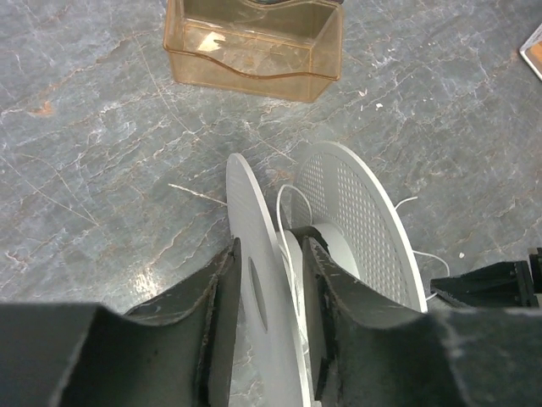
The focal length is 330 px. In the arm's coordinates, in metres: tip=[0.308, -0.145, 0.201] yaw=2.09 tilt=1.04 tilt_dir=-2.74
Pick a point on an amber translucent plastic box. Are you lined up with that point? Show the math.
Amber translucent plastic box: pixel (269, 50)
Where the gripper would land if lowered straight down: (234, 254)
Offset right in the image ≈ 0.035 m
Offset up in the image ≈ 0.224 m
Image right, in the arm's axes = (cos(yaw), sin(yaw)) = (cos(2.09), sin(2.09)) = (-0.496, 0.868)
Image up, in the arm's axes = (-sin(yaw), cos(yaw)) = (-0.868, -0.496)
Move = offset right * image right + offset up * image up = 0.035 * (-0.496, 0.868) + 0.224 * (-0.868, -0.496) = (-0.212, -0.081) m
Target = tip + move = (0.308, -0.145) + (-0.212, -0.081) = (0.096, -0.226) m
Length of the move = sqrt((-0.212)^2 + (-0.081)^2) = 0.227 m
Lined up (within 0.02 m)? 0.227 >= 0.02, so no
